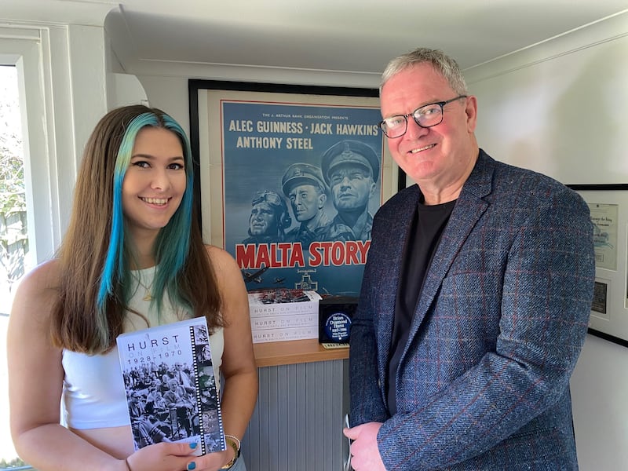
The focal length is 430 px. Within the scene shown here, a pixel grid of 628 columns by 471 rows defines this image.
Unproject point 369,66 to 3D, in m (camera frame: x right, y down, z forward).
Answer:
(0.24, -0.72, 1.85)

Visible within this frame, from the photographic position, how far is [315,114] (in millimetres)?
1994

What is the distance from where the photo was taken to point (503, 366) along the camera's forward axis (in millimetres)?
866

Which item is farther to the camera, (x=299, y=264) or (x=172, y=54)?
(x=299, y=264)

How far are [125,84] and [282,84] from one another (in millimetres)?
747

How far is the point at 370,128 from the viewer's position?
2064 millimetres

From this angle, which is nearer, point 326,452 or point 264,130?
point 326,452

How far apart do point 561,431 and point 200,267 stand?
917mm

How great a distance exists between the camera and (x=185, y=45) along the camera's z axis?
1532mm

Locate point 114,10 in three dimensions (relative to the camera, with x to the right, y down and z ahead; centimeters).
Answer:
(-56, -63, 121)

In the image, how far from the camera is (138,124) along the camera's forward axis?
96 cm

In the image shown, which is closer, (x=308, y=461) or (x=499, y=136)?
(x=308, y=461)

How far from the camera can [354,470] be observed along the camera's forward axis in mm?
1096

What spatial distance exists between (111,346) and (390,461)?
2.19ft

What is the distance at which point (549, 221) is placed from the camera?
89 centimetres

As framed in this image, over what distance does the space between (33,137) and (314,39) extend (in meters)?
0.93

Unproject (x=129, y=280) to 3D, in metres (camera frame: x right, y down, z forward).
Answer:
(-0.44, 0.11, 1.02)

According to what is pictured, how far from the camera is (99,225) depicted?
0.96 meters

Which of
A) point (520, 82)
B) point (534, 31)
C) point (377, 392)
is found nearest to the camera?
point (377, 392)

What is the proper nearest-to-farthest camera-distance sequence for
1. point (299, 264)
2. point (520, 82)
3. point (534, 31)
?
point (534, 31) → point (520, 82) → point (299, 264)

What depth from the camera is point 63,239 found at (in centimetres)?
102

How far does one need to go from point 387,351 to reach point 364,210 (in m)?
1.04

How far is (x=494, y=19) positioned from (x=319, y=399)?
4.40 feet
